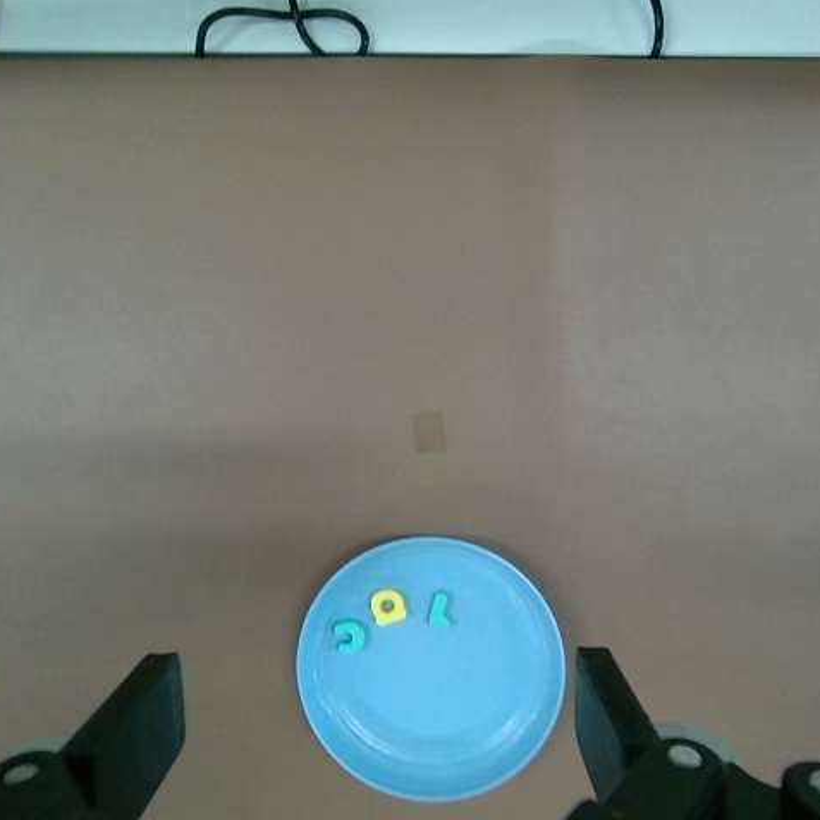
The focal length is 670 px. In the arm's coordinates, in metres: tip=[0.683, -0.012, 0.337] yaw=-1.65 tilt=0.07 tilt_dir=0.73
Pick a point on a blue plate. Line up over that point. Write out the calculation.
Blue plate: at (432, 652)
Spot straight below the gripper: (435, 478)
Error right in the image ≈ -0.005 m
Error up in the image ≈ -0.132 m
Image right, in the arm's axes = (cos(yaw), sin(yaw)) = (cos(-1.65), sin(-1.65)) = (-0.079, -0.997)
Image up, in the arm's axes = (-sin(yaw), cos(yaw)) = (0.997, -0.079)
Move = error right · image right + error up · image up = -0.005 · (-0.079, -0.997) + (-0.132) · (0.997, -0.079) = (-0.131, 0.015) m
Target = tip + move = (0.683, -0.012) + (-0.131, 0.015) = (0.552, 0.003) m
Distance to move = √((-0.131)² + 0.015²) = 0.132 m
Already lined up (within 0.02 m)? 0.132 ≥ 0.02, so no
